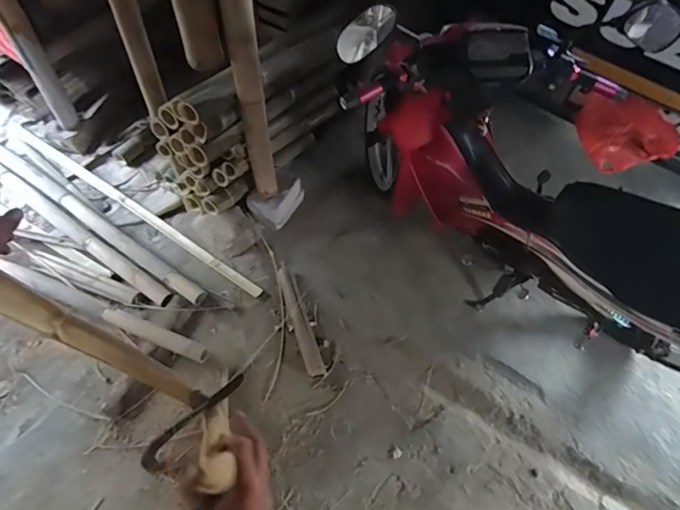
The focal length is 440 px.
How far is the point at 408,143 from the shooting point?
3.922ft

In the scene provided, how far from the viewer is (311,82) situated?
1.832 m

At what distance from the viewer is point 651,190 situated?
2115 mm

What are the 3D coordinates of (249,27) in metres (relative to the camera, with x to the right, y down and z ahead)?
(-0.242, -0.610, 1.171)

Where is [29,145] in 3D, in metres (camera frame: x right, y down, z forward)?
(-1.433, -0.511, 2.081)

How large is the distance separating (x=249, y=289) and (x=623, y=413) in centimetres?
141.9

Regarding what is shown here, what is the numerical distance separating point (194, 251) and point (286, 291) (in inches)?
16.36

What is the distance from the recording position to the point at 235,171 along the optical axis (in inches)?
60.32

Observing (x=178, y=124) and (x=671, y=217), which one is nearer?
(x=671, y=217)

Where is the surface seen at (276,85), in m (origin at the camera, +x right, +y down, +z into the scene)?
(-0.230, -0.624, 1.604)

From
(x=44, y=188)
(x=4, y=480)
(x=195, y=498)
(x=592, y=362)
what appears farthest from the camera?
(x=44, y=188)

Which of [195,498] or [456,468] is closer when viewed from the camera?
[195,498]

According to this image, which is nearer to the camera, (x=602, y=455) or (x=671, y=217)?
(x=671, y=217)

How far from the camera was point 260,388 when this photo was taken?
59.25 inches

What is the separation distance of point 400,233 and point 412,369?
50.3cm

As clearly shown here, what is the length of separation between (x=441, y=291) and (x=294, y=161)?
0.810m

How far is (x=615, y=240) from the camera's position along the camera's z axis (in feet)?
4.032

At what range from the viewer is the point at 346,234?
1723 millimetres

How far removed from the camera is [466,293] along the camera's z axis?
5.407 feet

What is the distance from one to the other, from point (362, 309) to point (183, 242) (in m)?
0.774

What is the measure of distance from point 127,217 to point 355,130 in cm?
102.3

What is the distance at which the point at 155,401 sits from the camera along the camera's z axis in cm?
146.6

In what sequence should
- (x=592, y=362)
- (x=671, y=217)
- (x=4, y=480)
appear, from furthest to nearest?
(x=592, y=362), (x=4, y=480), (x=671, y=217)
